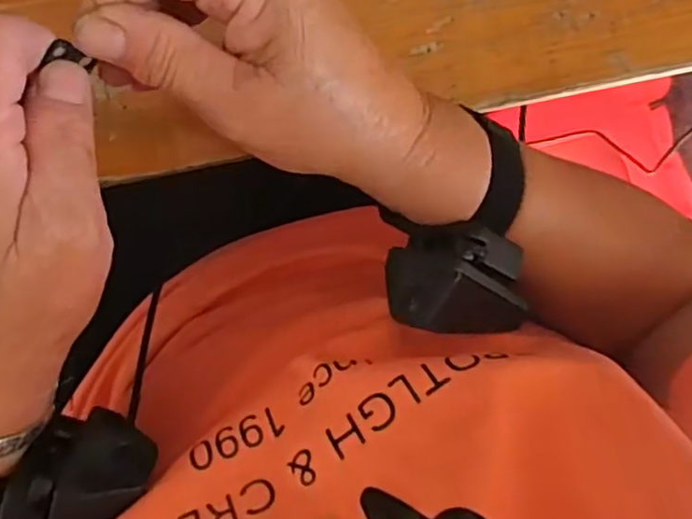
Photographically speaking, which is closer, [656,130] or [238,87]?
[238,87]

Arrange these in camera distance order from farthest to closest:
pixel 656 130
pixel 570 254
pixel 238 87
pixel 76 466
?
1. pixel 656 130
2. pixel 570 254
3. pixel 76 466
4. pixel 238 87

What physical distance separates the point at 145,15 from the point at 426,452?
164 mm

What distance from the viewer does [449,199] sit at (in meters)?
0.258

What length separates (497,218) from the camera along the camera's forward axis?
0.890ft

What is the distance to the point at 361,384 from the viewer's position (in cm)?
24.2

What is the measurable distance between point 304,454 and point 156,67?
0.138 meters

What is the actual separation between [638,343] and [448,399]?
0.435 ft

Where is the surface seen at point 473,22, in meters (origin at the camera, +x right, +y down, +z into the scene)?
(0.063, -0.118, 0.311)

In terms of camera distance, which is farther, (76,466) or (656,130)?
(656,130)

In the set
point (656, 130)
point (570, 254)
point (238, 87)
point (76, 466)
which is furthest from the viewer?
point (656, 130)

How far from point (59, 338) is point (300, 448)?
0.288 ft

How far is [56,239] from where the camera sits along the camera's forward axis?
7.54 inches

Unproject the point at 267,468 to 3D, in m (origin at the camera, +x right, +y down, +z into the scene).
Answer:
(-0.027, 0.067, 0.239)

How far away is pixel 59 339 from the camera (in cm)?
21.7

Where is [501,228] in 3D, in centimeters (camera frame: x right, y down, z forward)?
(6.4, -1.5, 27.5)

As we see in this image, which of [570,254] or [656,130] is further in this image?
[656,130]

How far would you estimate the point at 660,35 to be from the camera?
0.318 m

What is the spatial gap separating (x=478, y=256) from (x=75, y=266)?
146 millimetres

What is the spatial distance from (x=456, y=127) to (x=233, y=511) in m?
0.157

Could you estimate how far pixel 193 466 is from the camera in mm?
242

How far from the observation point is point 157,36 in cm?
20.2

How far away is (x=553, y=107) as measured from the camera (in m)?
0.695
